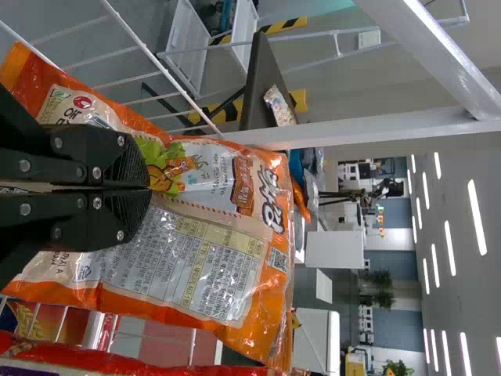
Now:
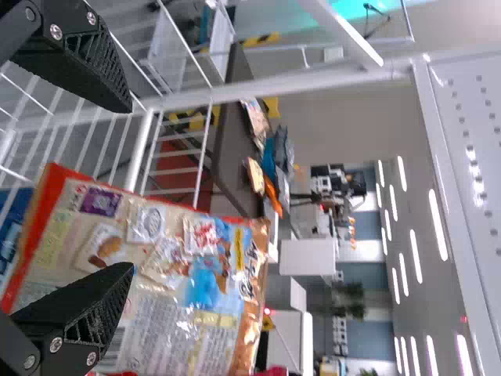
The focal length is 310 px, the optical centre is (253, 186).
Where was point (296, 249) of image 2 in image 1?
[322, 241]
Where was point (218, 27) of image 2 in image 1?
[240, 13]
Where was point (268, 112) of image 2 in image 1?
[296, 106]
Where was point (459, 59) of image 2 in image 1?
out of view
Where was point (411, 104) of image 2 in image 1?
hidden
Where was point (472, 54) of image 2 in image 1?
out of view
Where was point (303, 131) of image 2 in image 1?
hidden
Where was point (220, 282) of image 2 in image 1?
out of view
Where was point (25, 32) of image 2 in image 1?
moved
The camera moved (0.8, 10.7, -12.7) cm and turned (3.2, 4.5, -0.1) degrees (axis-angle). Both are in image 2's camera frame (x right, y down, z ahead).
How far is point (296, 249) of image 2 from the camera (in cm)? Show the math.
Match in image 1: (322, 241)
Lens distortion: small
Corrected for the turn = (322, 241) rotated by (-3.2, -4.5, 0.1) degrees = (297, 258)
Parallax in y = 258 - 249 = 9 px, too small to triangulate
Estimated depth ~ 491.5 cm
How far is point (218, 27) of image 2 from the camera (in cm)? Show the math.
Match in image 1: (240, 13)
Lens distortion: small
Corrected for the turn = (240, 13) rotated by (-3.2, -4.5, 0.1) degrees = (216, 34)
Parallax in y = 34 - 27 = 7 px, too small to triangulate
Estimated depth ~ 199.1 cm
